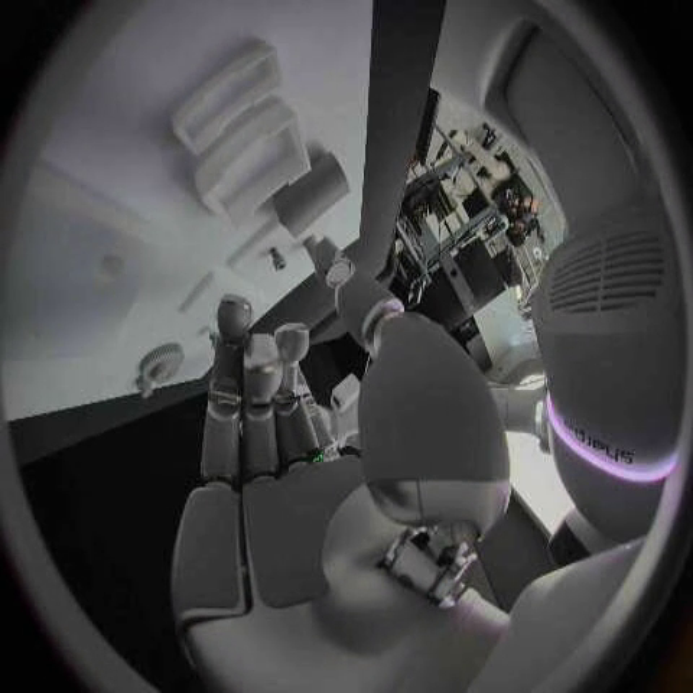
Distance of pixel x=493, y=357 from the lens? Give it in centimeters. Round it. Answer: About 273 centimeters
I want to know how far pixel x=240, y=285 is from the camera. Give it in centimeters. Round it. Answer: About 20 centimeters
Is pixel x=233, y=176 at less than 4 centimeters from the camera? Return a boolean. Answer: False
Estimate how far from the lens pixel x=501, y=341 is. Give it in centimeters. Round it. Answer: About 268 centimeters
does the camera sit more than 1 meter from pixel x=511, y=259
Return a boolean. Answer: True
